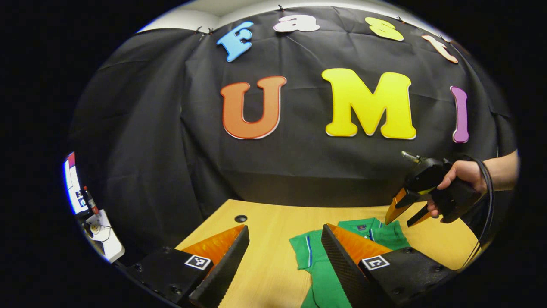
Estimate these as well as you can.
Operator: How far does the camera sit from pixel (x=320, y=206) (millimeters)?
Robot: about 500 mm
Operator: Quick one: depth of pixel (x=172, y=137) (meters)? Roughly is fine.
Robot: about 0.49 m
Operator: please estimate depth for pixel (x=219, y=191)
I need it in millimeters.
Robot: about 595 mm
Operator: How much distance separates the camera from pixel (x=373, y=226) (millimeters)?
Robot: about 304 mm
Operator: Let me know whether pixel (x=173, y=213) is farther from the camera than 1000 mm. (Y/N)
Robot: N
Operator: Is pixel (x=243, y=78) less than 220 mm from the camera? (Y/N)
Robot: N
